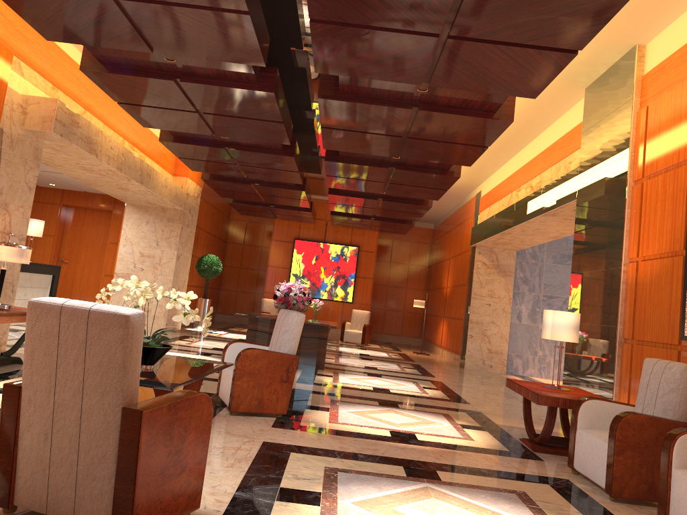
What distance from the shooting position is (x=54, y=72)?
7.82m

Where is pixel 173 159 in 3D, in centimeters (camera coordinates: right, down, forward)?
(-381, -166, 1333)

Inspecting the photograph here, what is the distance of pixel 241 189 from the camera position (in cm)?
1296

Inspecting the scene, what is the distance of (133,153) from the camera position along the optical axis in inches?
393

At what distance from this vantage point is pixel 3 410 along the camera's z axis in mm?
2589

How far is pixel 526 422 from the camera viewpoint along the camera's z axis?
227 inches

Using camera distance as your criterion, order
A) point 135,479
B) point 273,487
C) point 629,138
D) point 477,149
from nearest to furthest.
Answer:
point 135,479 < point 273,487 < point 629,138 < point 477,149

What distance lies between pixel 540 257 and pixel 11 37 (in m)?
11.0

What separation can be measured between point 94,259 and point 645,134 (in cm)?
1300

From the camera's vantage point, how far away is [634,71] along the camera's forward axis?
6271mm

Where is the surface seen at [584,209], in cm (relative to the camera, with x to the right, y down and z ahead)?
(290, -29, 717)

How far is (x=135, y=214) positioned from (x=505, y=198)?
26.4 ft

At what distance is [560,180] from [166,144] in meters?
6.04

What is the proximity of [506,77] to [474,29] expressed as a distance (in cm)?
94

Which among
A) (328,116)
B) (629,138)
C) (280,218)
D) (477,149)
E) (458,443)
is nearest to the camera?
(458,443)

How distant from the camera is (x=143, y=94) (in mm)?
7135

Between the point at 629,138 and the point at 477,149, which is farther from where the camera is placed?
the point at 477,149

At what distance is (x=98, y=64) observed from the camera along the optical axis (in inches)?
258

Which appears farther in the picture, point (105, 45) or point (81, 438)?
point (105, 45)

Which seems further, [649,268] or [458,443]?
[649,268]

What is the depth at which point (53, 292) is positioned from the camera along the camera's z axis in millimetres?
11700

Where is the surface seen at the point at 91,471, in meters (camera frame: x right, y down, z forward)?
(-1.03, 0.98, 2.44)

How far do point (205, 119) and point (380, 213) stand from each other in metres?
6.63
